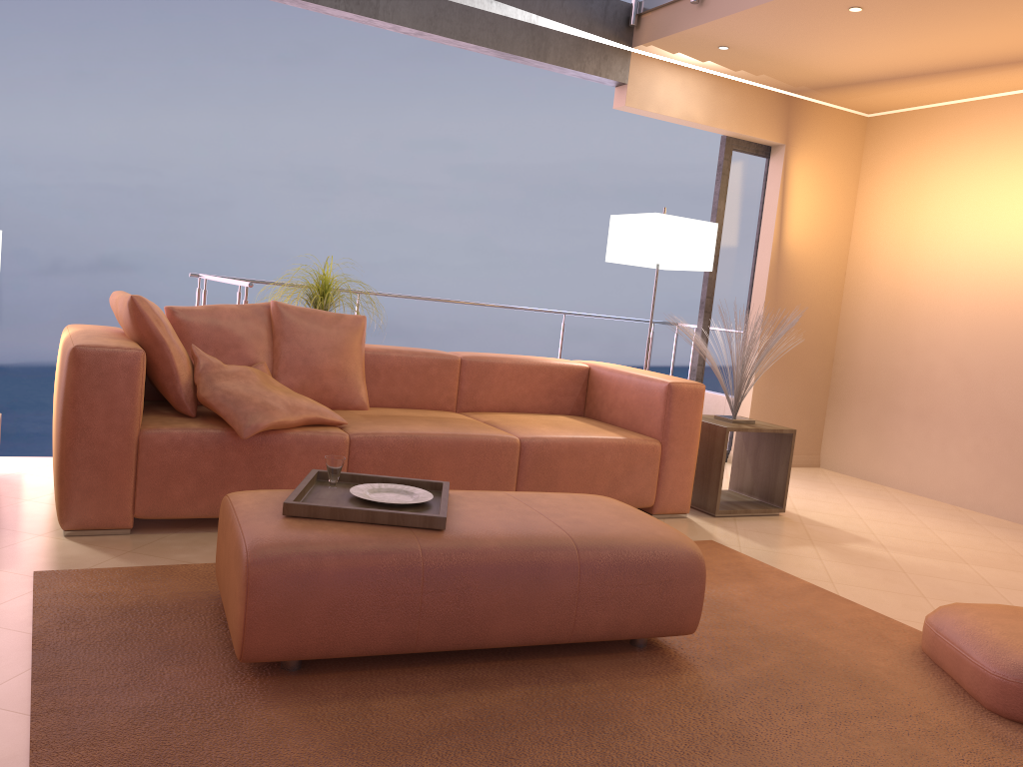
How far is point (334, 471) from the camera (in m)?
2.583
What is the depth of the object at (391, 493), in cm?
255.2
